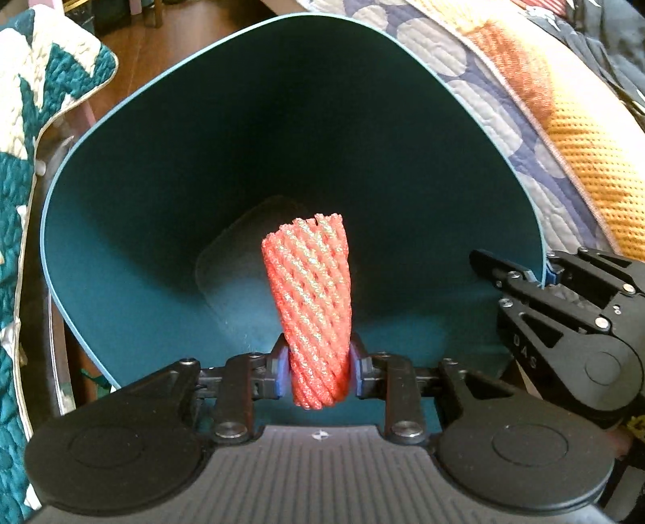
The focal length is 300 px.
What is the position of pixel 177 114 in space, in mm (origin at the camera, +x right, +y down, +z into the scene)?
(-76, -83, 135)

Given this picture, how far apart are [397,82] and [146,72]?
858mm

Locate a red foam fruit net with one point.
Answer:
(313, 306)

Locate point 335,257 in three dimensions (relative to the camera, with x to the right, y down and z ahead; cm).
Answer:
(0.7, -0.4, 12.5)

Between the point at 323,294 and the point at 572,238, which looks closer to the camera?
the point at 323,294

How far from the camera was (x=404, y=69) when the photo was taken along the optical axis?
14.6cm

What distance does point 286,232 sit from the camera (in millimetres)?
123

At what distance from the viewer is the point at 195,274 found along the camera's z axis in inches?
14.03

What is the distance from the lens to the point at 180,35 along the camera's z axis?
75.9 cm

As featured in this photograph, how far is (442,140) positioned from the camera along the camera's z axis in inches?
6.65

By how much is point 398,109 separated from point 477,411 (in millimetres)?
181

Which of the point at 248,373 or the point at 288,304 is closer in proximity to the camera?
the point at 248,373

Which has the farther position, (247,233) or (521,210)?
(247,233)

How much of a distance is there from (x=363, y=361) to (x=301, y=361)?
0.028 metres

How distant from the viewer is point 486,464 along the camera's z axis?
1.67 inches

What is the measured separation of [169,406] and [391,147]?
0.682ft

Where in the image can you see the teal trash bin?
[161,250]

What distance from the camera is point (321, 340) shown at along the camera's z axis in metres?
0.120

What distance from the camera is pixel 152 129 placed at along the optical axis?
129mm
